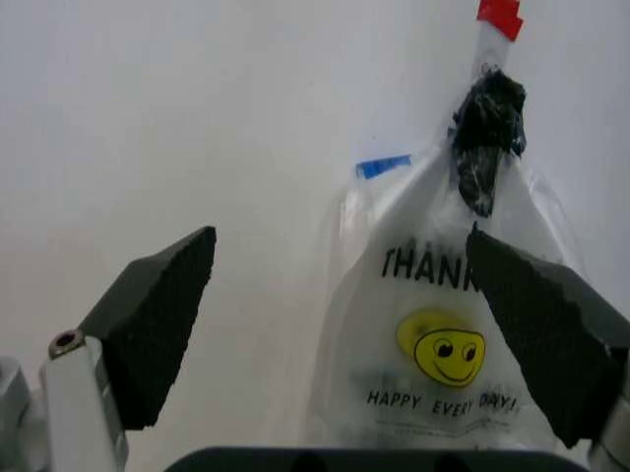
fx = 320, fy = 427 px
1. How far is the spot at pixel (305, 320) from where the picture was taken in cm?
42.7 cm
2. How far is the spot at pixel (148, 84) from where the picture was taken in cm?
35.5 cm
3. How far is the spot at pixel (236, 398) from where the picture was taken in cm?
43.8 cm
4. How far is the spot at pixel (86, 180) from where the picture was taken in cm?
36.7 cm
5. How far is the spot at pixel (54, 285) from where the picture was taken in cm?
38.6 cm
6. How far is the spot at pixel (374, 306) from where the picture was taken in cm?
38.5 cm
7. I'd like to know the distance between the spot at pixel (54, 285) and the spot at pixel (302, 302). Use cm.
30.3 cm
